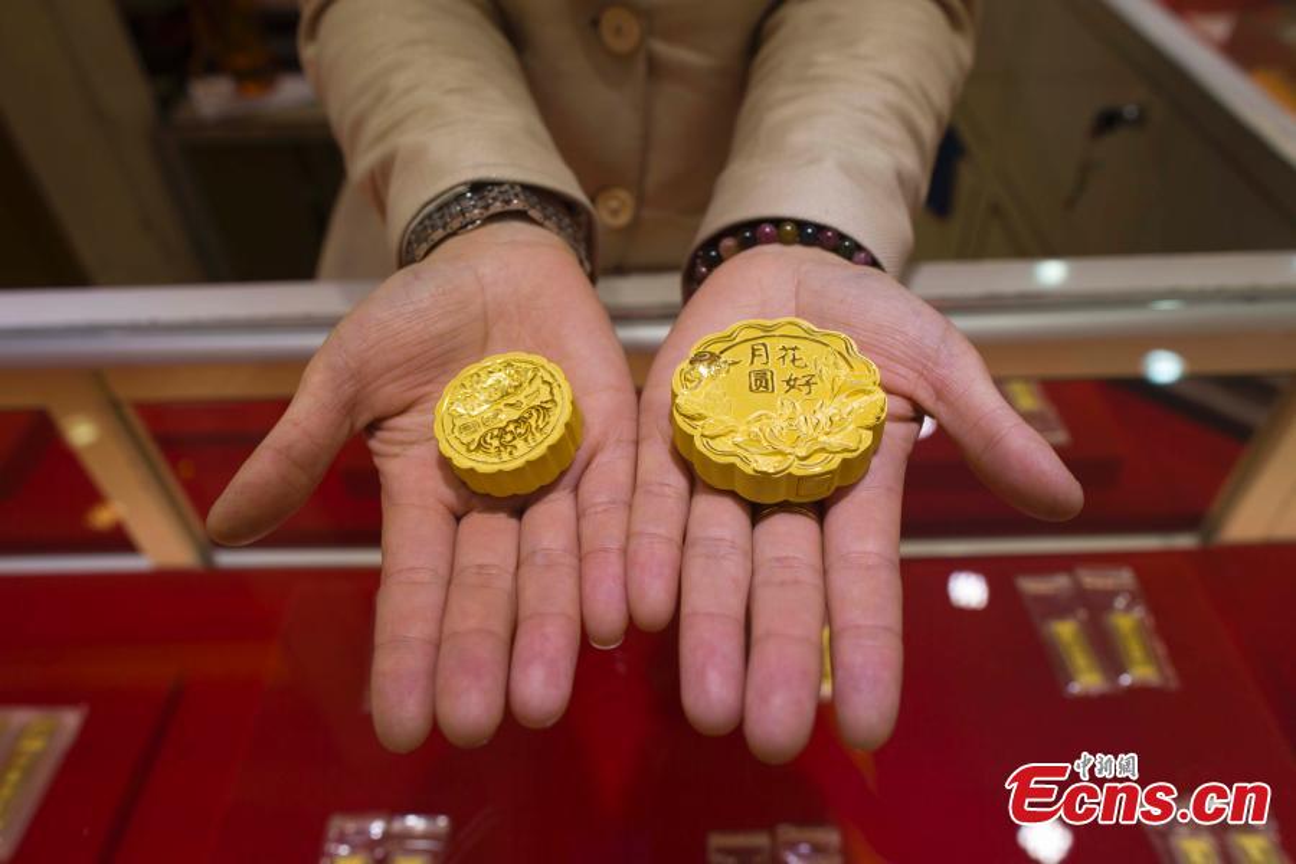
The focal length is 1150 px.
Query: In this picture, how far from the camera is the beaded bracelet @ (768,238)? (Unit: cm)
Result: Approx. 38.8 centimeters
